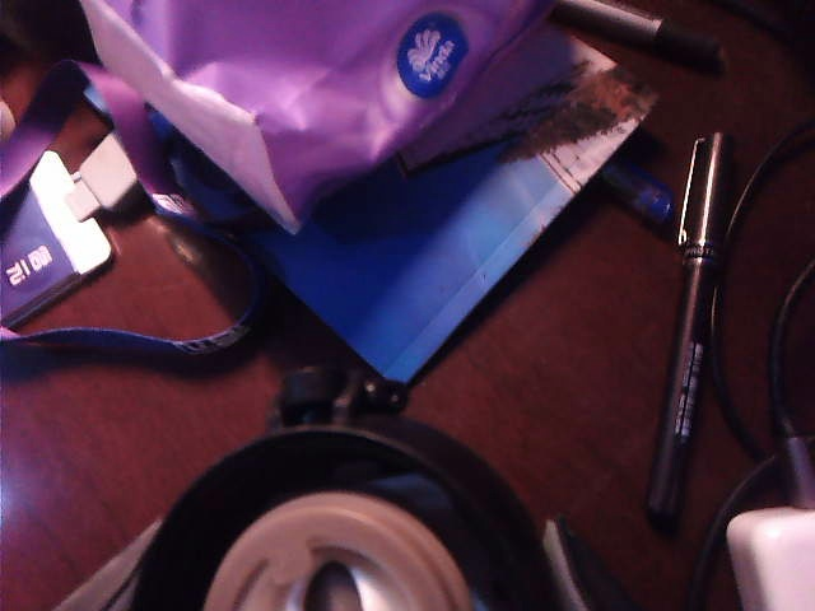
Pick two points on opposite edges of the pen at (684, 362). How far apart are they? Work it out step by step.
Actual span ≈ 14.1 cm
Endpoints: (663, 528), (714, 133)
Span in the image = √((714 − 663)² + (528 − 133)²) = 398 px
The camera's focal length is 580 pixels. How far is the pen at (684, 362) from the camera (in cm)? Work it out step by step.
Depth = focal length × actual span ÷ span in the image = 580 × 14.1 ÷ 398 = 20.5 cm
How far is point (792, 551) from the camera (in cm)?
15.4
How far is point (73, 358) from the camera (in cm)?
23.2
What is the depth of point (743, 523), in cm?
16.9
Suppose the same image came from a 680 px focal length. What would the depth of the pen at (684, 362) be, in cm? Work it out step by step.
Depth = focal length × actual span ÷ span in the image = 680 × 14.1 ÷ 398 = 24.1 cm
